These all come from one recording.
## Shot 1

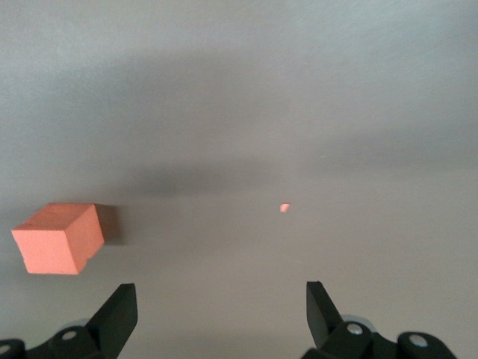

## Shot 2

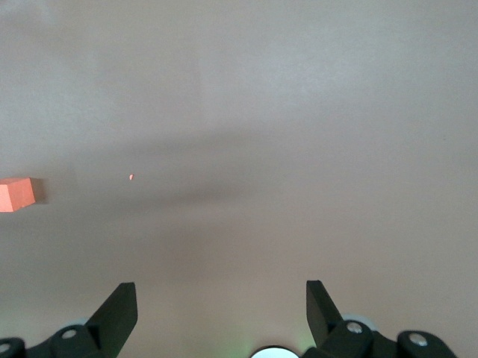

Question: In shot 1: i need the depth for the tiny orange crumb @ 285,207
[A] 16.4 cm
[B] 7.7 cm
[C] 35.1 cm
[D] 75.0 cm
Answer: C

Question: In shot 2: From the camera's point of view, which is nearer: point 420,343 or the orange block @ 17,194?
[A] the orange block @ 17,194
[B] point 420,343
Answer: B

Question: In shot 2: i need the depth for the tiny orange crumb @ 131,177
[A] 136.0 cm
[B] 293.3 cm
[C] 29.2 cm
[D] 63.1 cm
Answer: D

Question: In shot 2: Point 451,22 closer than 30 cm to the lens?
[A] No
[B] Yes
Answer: A

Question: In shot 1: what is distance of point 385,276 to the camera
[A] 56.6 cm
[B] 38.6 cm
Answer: B

